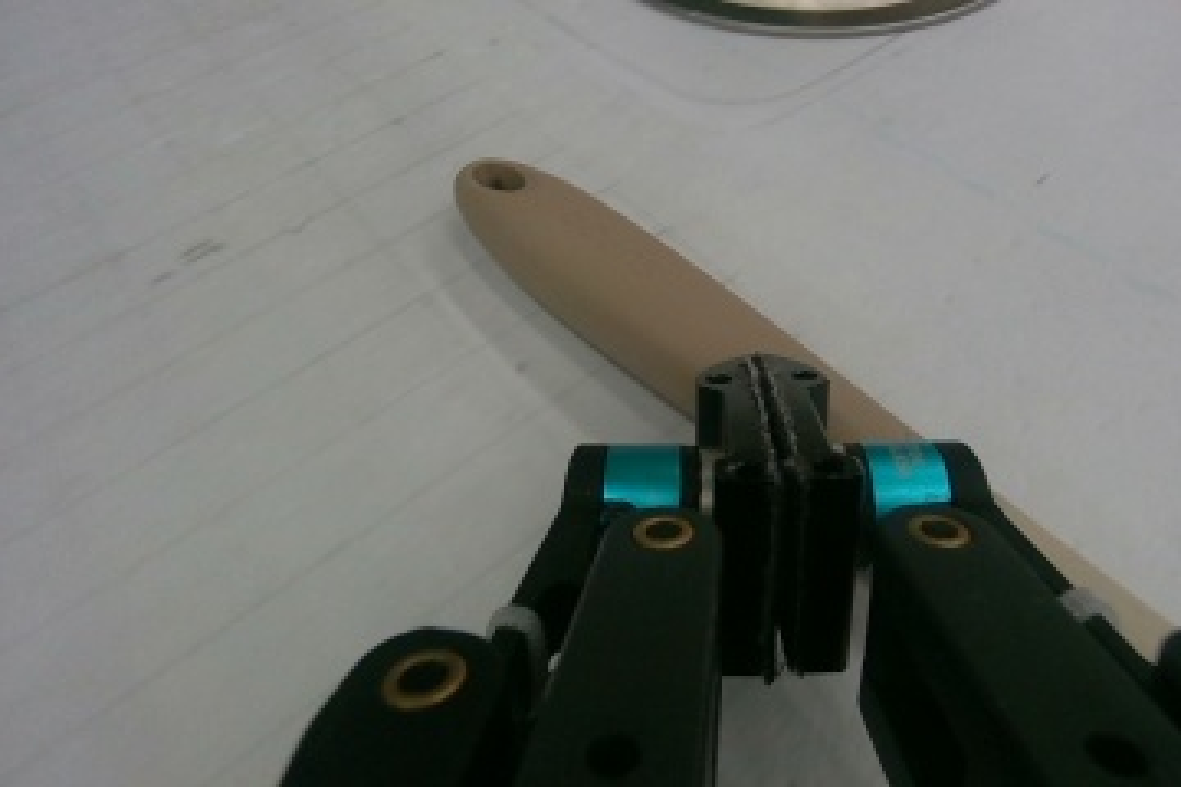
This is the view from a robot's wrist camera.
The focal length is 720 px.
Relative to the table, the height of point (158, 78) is 0 millimetres.
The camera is 105 millimetres above the table.
